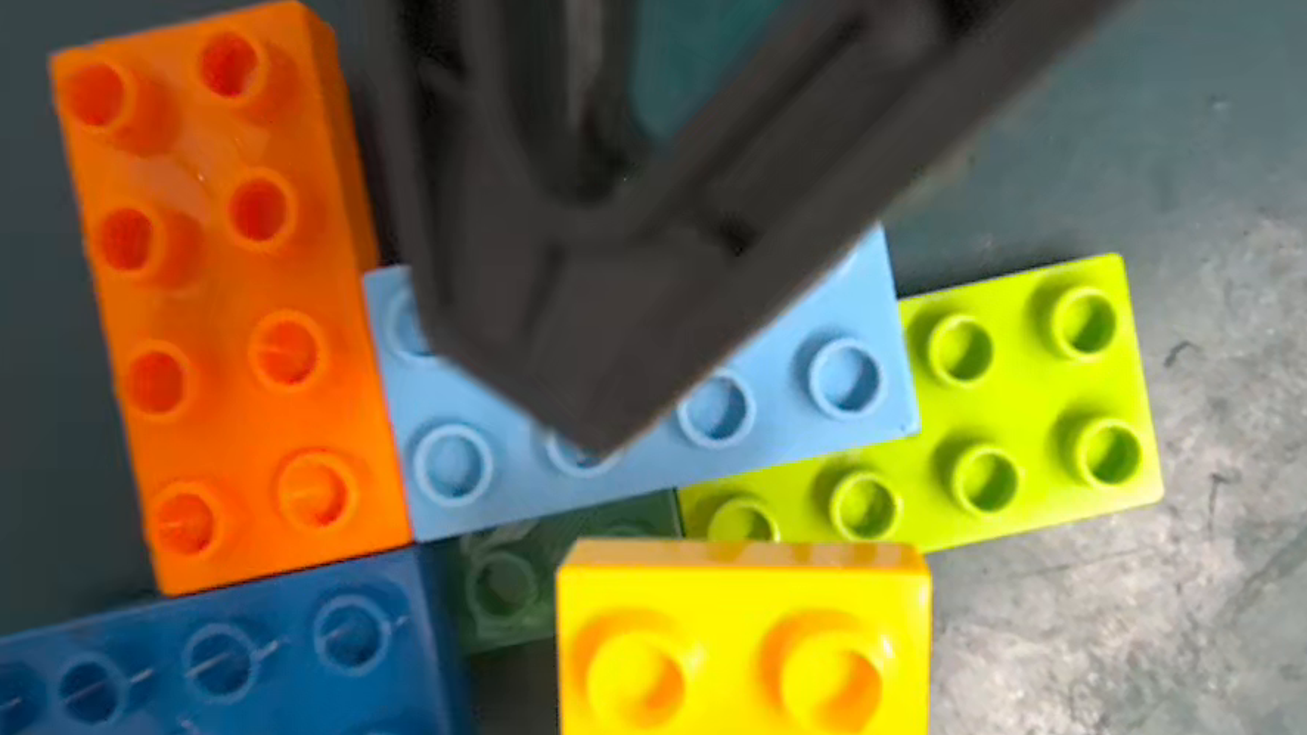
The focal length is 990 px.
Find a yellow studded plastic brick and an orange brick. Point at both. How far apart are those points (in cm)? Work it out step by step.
Yellow studded plastic brick: at (741, 657), depth: about 8.5 cm
Orange brick: at (199, 115), depth: about 11.6 cm
Difference in the image plane: about 8.3 cm
Depth difference = 11.6 - 8.5 = 3.1 cm
Distance = sqrt(difference in the image plane^2 + depth difference^2) = sqrt(8.3^2 + 3.1^2) = 8.9 cm
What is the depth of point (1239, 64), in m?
0.14
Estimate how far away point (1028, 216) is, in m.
0.14
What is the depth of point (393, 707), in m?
0.12
